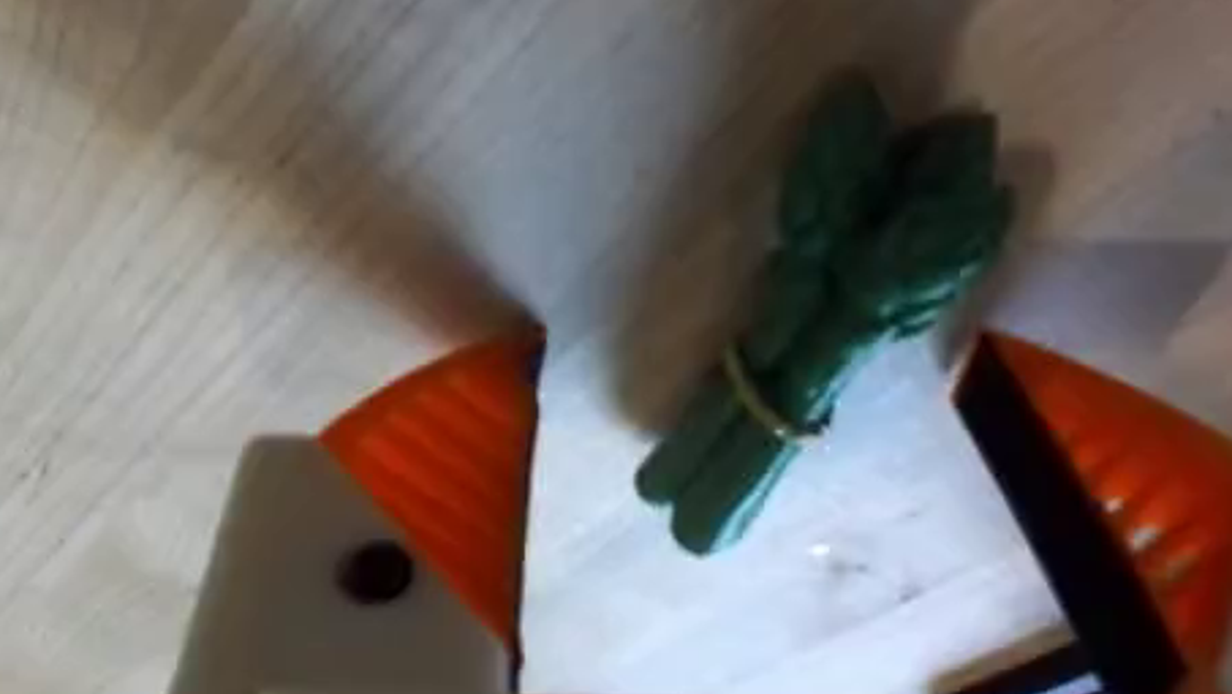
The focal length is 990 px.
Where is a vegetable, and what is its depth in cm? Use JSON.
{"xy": [825, 308], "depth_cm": 14.7}
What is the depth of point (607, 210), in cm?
15.8
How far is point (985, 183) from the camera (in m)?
0.135
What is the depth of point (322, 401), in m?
0.187
